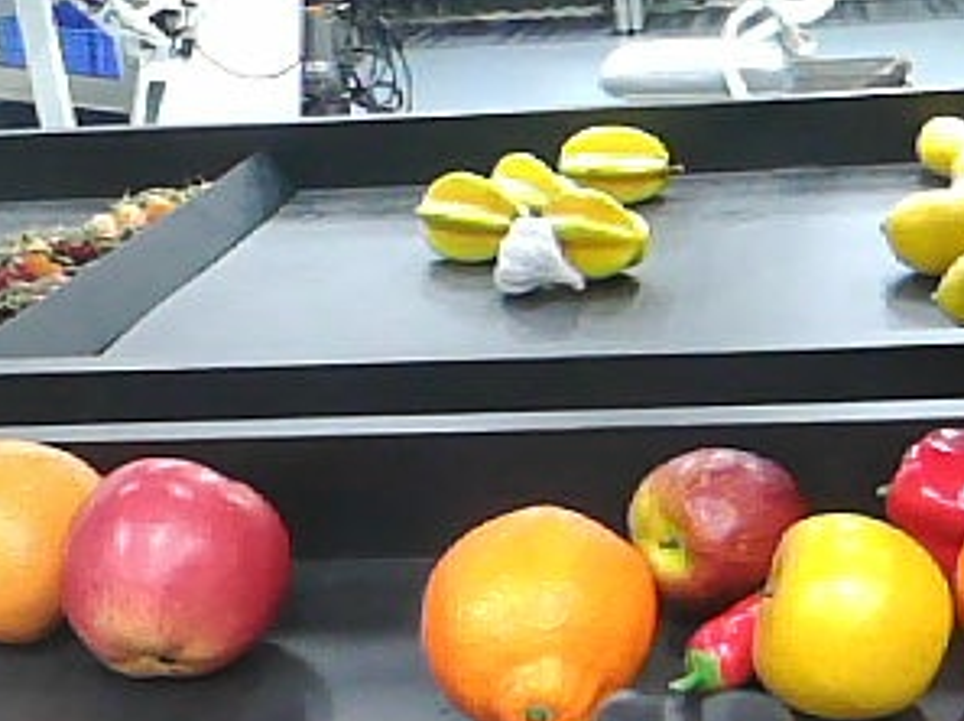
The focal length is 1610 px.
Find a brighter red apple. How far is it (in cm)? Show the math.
Position in the image: (180, 553)
Edge pixels: (63, 568), (290, 568)
Size in the image = 290 − 63 = 227 px
True size ≈ 9.3 cm
Depth = focal length × true size ÷ size in the image = 1610 × 9.3 ÷ 227 = 66.0 cm
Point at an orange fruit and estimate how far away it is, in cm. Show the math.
Position in the image: (540, 608)
Edge pixels: (473, 720), (596, 525)
Size in the image = √((596 − 473)² + (720 − 525)²) = 231 px
True size ≈ 8.8 cm
Depth = focal length × true size ÷ size in the image = 1610 × 8.8 ÷ 231 = 61.3 cm
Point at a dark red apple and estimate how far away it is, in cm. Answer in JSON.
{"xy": [712, 511], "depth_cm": 69.7}
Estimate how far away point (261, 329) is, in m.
1.18
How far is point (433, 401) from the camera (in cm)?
89.8
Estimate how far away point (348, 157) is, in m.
1.57
